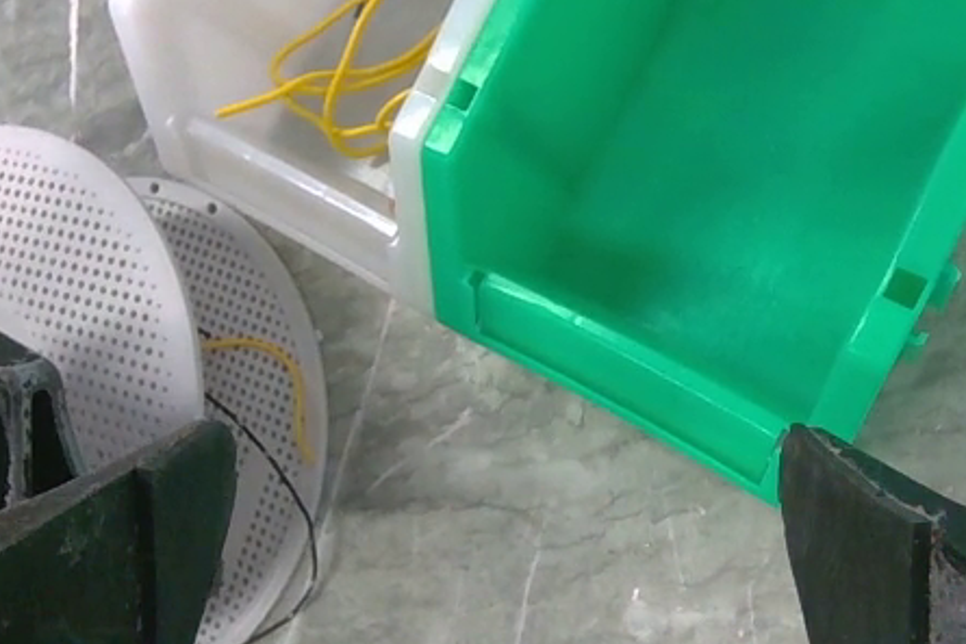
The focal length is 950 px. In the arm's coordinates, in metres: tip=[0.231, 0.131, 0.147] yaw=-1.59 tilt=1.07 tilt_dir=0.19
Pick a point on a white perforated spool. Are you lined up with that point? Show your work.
White perforated spool: pixel (237, 282)
Going straight down, the gripper lands at: (694, 468)
Gap right in the image ~ -0.166 m
Gap up in the image ~ 0.068 m
Image right, in the arm's axes = (cos(yaw), sin(yaw)) = (cos(-1.59), sin(-1.59)) = (-0.019, -1.000)
Image up, in the arm's axes = (-sin(yaw), cos(yaw)) = (1.000, -0.019)
Move = gap right * image right + gap up * image up = -0.166 * (-0.019, -1.000) + 0.068 * (1.000, -0.019) = (0.071, 0.165) m
Target = tip + move = (0.231, 0.131) + (0.071, 0.165) = (0.302, 0.296) m
Distance to move = sqrt(0.071**2 + 0.165**2) = 0.180 m
Lined up (within 0.02 m)? 0.180 >= 0.02, so no
